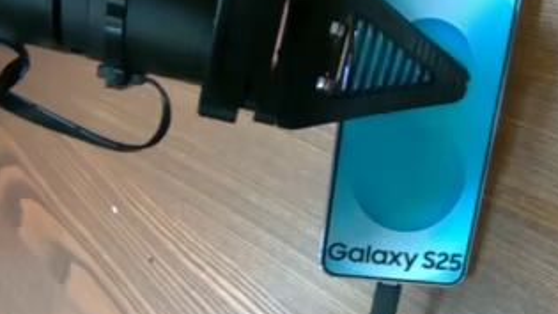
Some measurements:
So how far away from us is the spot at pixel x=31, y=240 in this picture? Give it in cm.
66 cm
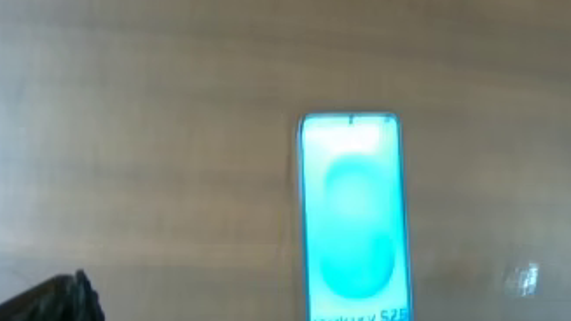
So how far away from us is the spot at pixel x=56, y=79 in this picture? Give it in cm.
36 cm
